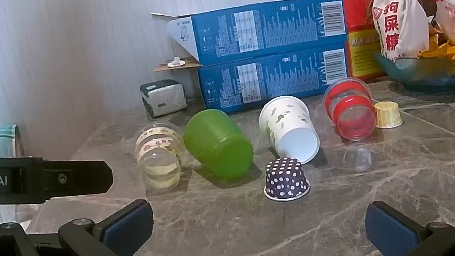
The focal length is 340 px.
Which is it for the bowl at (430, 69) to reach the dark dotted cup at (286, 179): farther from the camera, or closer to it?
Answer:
Closer.
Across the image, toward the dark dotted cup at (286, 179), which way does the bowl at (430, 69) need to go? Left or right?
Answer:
Left.
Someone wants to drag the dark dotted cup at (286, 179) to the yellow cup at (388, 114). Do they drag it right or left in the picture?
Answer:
Right.
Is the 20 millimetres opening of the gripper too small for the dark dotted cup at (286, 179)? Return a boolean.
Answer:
True
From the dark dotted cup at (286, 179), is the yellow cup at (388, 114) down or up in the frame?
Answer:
Up.
